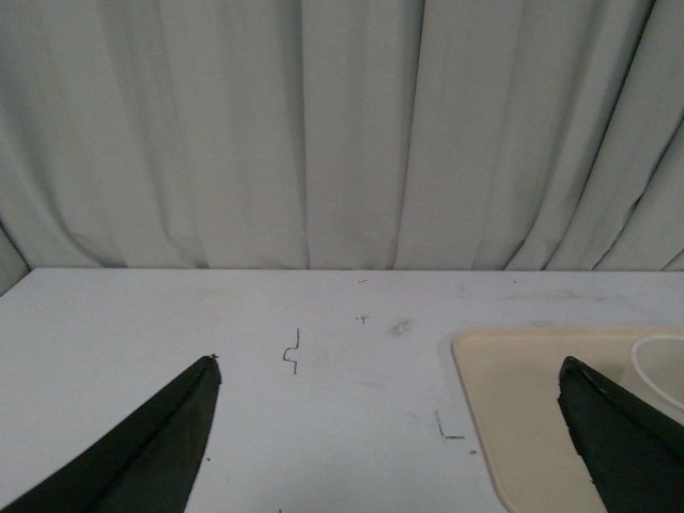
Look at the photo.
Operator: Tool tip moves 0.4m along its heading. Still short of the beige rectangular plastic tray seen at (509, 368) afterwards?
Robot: No.
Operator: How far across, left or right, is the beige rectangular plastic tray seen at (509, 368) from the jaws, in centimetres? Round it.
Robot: Right: 17cm.
